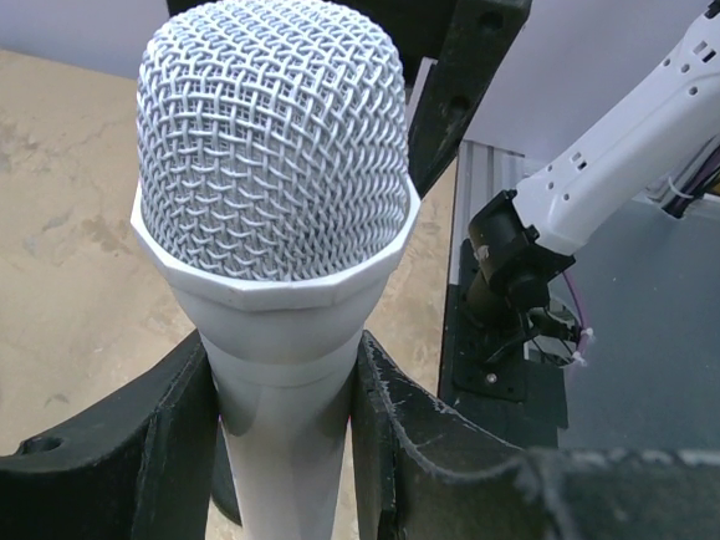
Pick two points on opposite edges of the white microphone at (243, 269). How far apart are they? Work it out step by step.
Actual size ≈ 3.6 cm
Opposite edges: (157, 266), (388, 276)
Size in pixels = √((388 − 157)² + (276 − 266)²) = 231 px
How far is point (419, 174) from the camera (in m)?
0.214
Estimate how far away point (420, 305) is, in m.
0.584
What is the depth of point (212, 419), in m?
0.119
